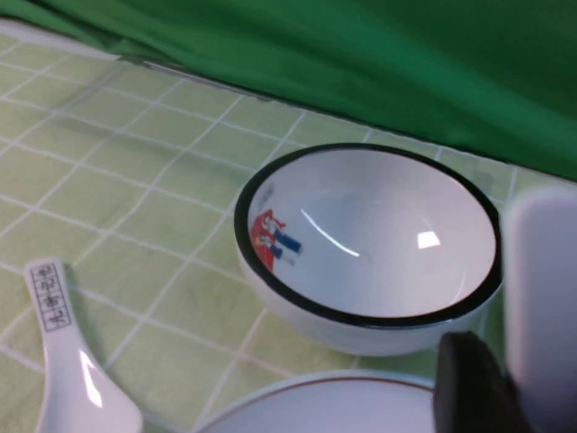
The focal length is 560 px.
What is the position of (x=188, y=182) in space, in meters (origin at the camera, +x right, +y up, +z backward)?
(-0.059, 0.020, -0.332)

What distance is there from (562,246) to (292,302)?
4.74 inches

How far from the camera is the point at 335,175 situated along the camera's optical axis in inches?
10.73

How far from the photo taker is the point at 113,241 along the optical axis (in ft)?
0.965

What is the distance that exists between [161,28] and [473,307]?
1.079 feet

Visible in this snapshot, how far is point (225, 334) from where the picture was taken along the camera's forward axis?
0.252m

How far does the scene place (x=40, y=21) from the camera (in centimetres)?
47.0

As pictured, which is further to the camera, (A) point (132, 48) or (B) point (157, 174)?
(A) point (132, 48)

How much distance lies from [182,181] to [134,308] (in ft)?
0.311

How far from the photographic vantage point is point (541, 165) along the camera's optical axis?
35.0 centimetres

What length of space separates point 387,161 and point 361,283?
0.063 m

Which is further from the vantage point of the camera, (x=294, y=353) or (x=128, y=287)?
(x=128, y=287)

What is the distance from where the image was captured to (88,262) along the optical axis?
0.928ft

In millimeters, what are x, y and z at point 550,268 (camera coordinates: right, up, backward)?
(46, -9, -96)

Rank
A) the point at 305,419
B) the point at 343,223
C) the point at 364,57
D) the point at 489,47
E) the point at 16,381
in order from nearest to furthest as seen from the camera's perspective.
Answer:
1. the point at 305,419
2. the point at 16,381
3. the point at 343,223
4. the point at 489,47
5. the point at 364,57

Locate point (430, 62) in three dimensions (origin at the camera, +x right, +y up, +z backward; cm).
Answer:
(9.1, 9.9, -35.6)

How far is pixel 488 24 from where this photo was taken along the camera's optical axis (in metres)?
0.333

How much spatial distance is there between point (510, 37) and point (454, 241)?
15.8cm

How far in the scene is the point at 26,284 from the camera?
0.272 meters

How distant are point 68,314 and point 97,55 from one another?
260mm

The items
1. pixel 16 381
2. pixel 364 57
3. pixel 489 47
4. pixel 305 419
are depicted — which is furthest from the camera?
pixel 364 57

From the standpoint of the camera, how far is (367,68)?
37.1cm

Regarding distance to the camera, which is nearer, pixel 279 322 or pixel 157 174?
pixel 279 322
